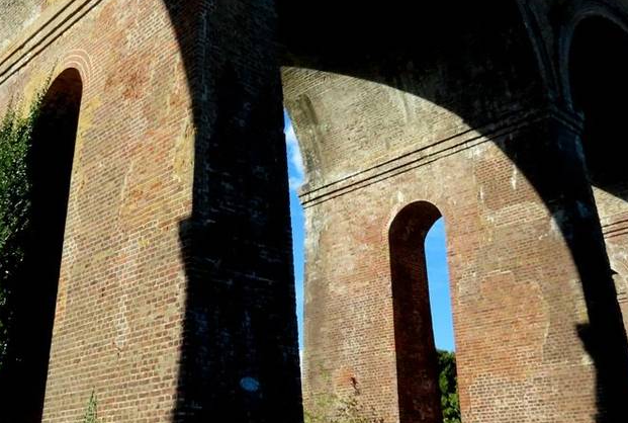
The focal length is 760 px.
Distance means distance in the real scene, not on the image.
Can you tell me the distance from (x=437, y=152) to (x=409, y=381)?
3.94 metres

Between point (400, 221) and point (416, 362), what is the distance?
2.54 metres

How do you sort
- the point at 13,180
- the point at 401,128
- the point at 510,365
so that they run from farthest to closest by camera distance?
the point at 401,128, the point at 510,365, the point at 13,180

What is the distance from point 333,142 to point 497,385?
5676 mm

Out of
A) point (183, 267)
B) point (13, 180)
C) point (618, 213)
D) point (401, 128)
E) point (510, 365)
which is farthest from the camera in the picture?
point (618, 213)

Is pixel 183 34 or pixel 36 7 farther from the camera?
pixel 36 7

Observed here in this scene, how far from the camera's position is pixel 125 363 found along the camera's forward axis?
253 inches

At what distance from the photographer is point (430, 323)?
44.8 feet

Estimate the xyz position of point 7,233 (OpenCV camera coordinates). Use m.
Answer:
(-3.61, 0.26, 8.72)

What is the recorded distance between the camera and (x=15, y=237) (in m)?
8.75

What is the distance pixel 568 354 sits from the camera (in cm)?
1103

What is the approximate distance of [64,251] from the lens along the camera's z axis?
26.6ft

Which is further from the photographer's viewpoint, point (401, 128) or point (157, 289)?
point (401, 128)

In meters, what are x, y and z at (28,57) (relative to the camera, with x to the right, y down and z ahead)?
(-3.98, -2.15, 10.23)

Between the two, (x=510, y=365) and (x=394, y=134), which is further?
(x=394, y=134)

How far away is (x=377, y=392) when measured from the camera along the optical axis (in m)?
12.8

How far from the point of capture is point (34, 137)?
9.29m

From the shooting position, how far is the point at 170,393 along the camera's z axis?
581 cm

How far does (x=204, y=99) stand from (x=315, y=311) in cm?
805

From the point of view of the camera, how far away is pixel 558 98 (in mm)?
12301

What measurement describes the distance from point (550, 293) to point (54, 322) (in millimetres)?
7074

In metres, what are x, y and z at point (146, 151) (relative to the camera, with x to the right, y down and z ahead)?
(-1.64, -0.59, 7.27)

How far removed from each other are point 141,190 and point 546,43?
830cm
